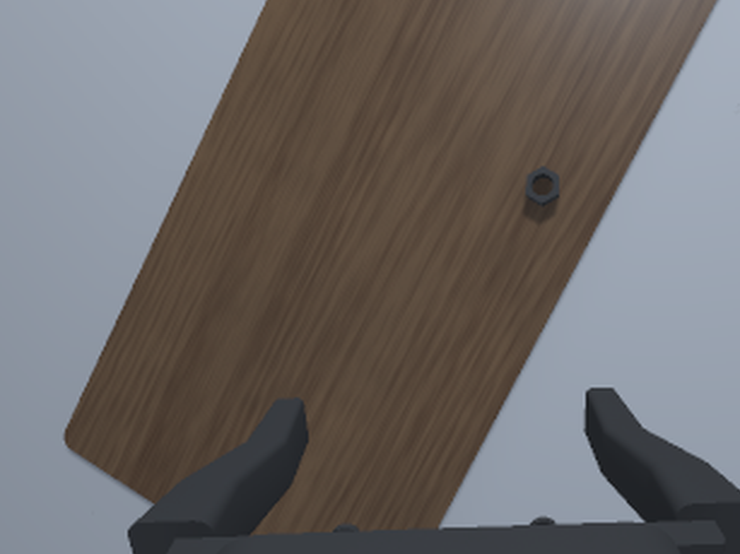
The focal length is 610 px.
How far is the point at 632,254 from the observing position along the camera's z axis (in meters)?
0.288

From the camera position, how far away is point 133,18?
15.51 inches

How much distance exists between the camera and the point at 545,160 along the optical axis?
30.3 cm

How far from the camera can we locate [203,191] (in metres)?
0.366

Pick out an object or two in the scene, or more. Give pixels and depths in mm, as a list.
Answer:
- nut (543, 174): 296 mm
